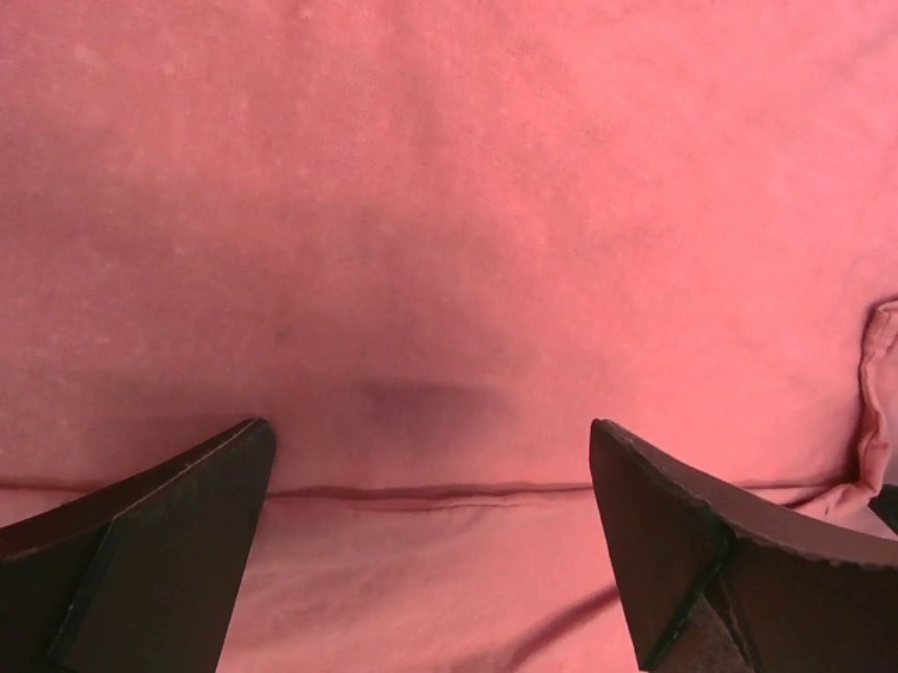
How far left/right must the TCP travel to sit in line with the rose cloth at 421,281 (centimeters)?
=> left by 0.2
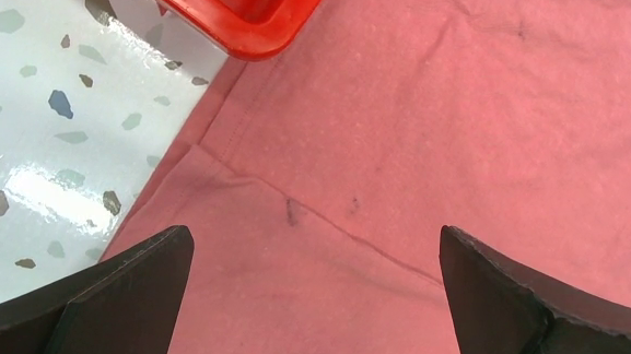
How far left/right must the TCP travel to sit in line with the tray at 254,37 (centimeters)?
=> left by 2.5
